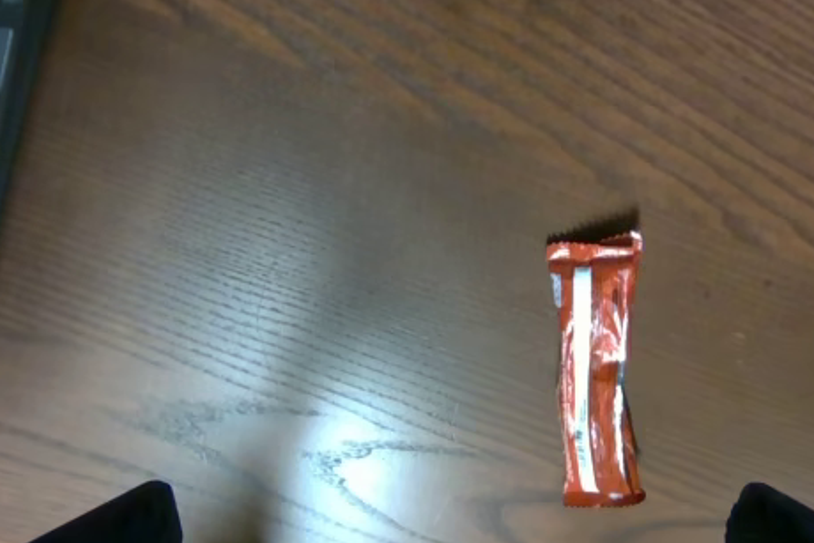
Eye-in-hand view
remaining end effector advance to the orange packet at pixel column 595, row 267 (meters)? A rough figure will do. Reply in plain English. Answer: The remaining forward travel before the fingers are even with the orange packet at pixel column 595, row 267 is 0.22 meters.
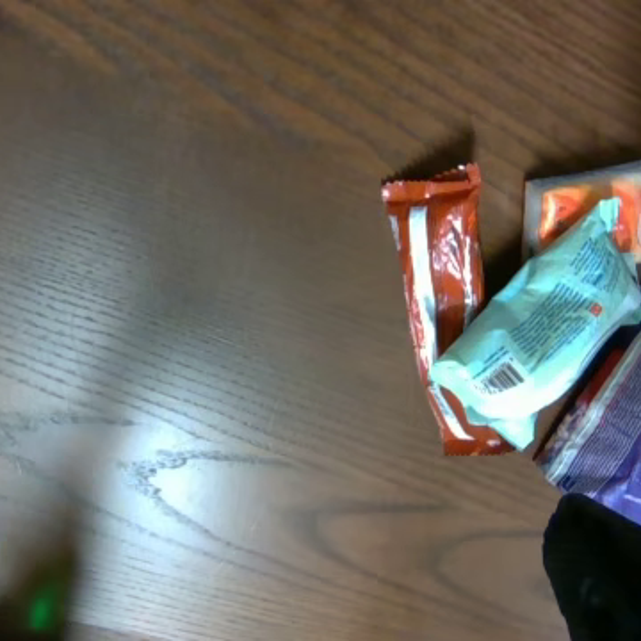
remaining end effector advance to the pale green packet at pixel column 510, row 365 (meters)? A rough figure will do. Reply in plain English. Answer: The remaining forward travel before the fingers are even with the pale green packet at pixel column 510, row 365 is 0.18 meters.
